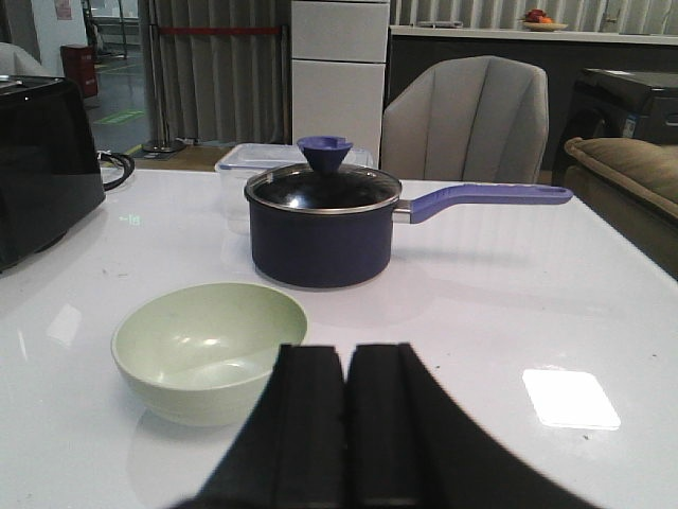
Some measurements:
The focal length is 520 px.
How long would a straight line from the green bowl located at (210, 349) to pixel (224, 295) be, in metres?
~0.049 m
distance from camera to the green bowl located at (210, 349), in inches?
~17.8 in
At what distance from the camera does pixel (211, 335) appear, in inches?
~18.0 in
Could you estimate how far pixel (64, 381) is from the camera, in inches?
~15.9 in
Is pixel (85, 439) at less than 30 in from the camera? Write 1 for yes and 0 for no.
1
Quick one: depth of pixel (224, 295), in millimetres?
~445 mm
